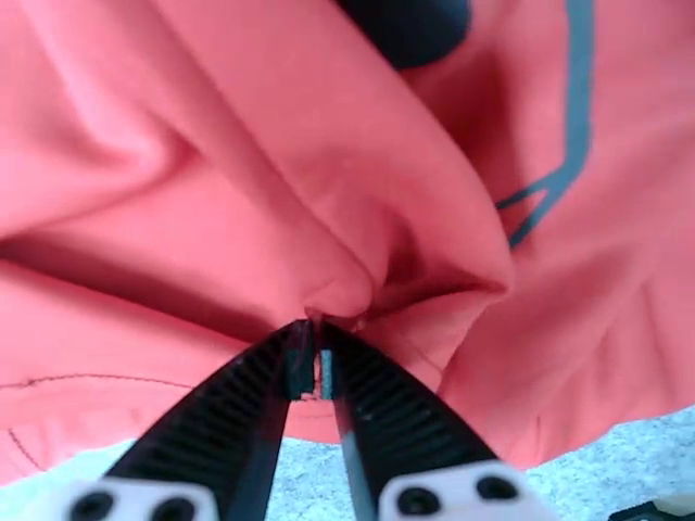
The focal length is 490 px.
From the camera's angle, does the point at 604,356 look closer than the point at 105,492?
No

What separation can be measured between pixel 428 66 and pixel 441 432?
0.247 feet

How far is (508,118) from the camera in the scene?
112 mm

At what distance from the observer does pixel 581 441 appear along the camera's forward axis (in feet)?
0.520

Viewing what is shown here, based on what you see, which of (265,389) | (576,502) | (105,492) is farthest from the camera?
(576,502)

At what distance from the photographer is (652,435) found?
0.165m

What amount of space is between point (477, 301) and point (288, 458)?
9.1 cm

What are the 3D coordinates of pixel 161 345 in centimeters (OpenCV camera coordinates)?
(-5.0, 2.7, 14.5)

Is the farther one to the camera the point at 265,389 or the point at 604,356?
the point at 604,356

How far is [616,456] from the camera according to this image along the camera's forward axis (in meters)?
0.171

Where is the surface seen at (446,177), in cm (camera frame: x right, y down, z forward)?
(2.6, -1.8, 11.2)

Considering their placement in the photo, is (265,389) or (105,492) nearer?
(105,492)

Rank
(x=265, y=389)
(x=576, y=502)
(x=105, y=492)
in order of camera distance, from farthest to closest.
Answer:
(x=576, y=502)
(x=265, y=389)
(x=105, y=492)

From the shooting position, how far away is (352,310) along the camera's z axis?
136mm

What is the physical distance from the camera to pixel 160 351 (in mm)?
146

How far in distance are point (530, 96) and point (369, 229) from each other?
0.047m

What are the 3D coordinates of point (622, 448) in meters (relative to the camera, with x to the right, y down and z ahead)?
(0.099, 0.066, 0.169)

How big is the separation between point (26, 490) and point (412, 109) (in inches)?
7.74

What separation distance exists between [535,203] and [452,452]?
66 mm

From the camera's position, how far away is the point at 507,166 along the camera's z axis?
0.118 metres

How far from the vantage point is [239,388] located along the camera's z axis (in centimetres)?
10.4

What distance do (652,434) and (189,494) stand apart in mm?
159

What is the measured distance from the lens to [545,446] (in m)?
0.158
